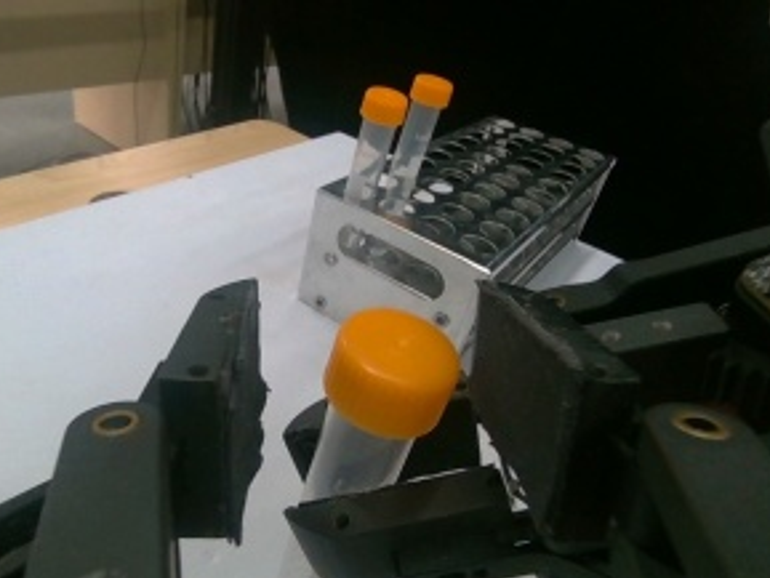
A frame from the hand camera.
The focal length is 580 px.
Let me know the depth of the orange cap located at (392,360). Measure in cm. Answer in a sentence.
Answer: Along the camera's viewing axis, the orange cap located at (392,360) is 9.0 centimeters out.
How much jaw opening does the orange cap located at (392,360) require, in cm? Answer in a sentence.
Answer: The orange cap located at (392,360) is approximately 2.0 centimeters in width.
